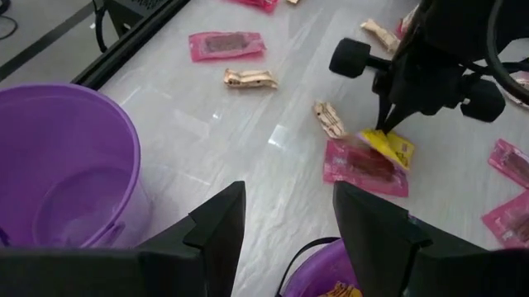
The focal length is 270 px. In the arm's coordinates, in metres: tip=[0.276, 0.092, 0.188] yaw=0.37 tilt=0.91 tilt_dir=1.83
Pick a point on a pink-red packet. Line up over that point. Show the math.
Pink-red packet: pixel (361, 168)
Spot straight below the gripper: (249, 267)
Gap right in the picture ≈ 0.137 m
Gap up in the picture ≈ 0.118 m
Picture right, in the arm's axes = (cos(yaw), sin(yaw)) = (cos(0.37), sin(0.37)) = (0.932, 0.362)
Picture up, in the arm's axes = (-sin(yaw), cos(yaw)) = (-0.362, 0.932)
Move = gap right × picture right + gap up × picture up = 0.137 × (0.932, 0.362) + 0.118 × (-0.362, 0.932) = (0.085, 0.160) m
New position = tip + move = (0.276, 0.092) + (0.085, 0.160) = (0.361, 0.252) m
Length of the move = √(0.085² + 0.160²) = 0.181 m
Lined up before moving (within 0.02 m)? 0.181 ≥ 0.02, so no
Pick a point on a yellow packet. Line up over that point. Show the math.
Yellow packet: pixel (392, 146)
Spot straight below the gripper: (249, 267)
Gap right in the picture ≈ 0.183 m
Gap up in the picture ≈ 0.150 m
Picture right, in the arm's axes = (cos(yaw), sin(yaw)) = (cos(0.37), sin(0.37)) = (0.932, 0.362)
Picture up, in the arm's axes = (-sin(yaw), cos(yaw)) = (-0.362, 0.932)
Move = gap right × picture right + gap up × picture up = 0.183 × (0.932, 0.362) + 0.150 × (-0.362, 0.932) = (0.116, 0.206) m
New position = tip + move = (0.276, 0.092) + (0.116, 0.206) = (0.392, 0.298) m
Length of the move = √(0.116² + 0.206²) = 0.236 m
Lined up before moving (within 0.02 m)? 0.236 ≥ 0.02, so no
